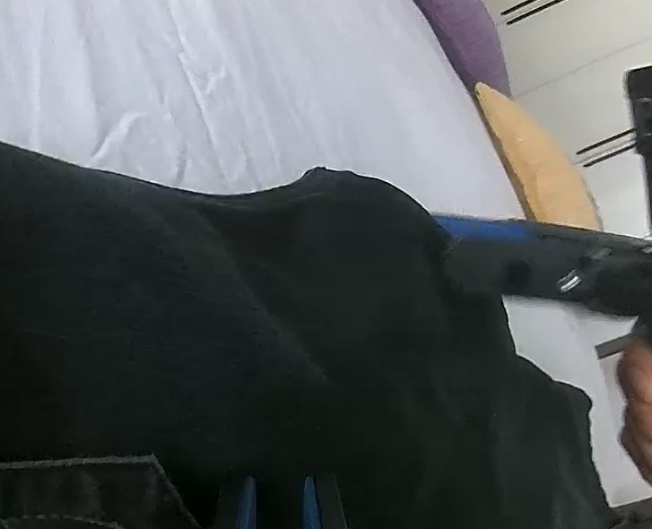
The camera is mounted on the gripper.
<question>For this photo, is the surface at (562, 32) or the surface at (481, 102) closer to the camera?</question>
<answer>the surface at (481, 102)</answer>
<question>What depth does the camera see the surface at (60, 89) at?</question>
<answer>16.7 cm</answer>
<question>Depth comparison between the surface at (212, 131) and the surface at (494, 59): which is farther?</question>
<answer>the surface at (494, 59)</answer>
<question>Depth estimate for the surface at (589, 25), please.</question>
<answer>255.3 cm</answer>
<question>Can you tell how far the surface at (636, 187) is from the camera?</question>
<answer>263.1 cm</answer>
